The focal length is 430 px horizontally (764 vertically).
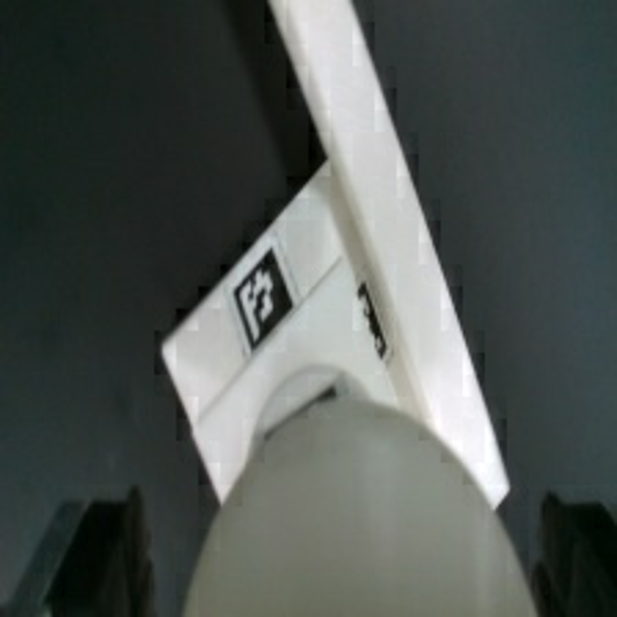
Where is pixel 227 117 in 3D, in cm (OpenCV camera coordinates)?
(-3.7, -4.5, 18.8)

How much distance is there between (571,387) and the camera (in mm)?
218

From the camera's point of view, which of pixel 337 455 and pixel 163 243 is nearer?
pixel 337 455

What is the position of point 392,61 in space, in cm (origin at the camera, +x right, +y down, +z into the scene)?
(3.6, -6.1, 19.6)

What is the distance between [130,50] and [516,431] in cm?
20.3

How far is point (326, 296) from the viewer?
0.135 metres

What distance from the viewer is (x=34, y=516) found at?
190mm

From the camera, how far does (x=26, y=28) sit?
0.580ft

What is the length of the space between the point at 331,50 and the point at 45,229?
126 millimetres

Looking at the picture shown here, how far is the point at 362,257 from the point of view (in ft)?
0.606

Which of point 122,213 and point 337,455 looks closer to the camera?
point 337,455

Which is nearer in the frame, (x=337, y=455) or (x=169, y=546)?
(x=337, y=455)

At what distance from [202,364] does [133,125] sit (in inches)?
2.53

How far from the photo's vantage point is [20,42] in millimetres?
177

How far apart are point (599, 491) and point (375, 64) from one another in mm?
168

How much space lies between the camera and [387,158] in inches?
6.58

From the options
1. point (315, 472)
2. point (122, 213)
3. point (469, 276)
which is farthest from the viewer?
point (469, 276)

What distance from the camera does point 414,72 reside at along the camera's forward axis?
197 millimetres

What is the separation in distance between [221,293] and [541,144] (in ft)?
0.504

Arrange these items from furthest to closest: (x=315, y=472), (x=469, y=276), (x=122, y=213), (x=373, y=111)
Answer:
(x=469, y=276)
(x=122, y=213)
(x=373, y=111)
(x=315, y=472)

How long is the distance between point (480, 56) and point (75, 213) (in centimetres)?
18.2

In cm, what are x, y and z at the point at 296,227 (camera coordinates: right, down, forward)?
(-0.7, -1.8, 18.2)

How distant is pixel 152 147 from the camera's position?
0.609 ft
